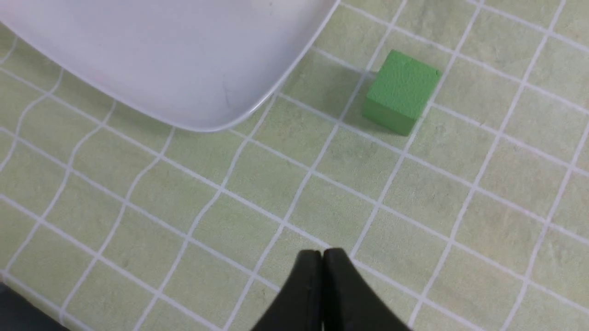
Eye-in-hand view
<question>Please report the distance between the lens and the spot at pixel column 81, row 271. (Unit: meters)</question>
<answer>From the viewpoint of this photo, the spot at pixel column 81, row 271 is 0.278 m away.</answer>
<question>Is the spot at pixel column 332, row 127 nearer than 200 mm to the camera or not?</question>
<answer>Nope</answer>
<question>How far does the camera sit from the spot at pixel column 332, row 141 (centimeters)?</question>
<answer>From the lens, the spot at pixel column 332, row 141 is about 27.7 cm away.</answer>
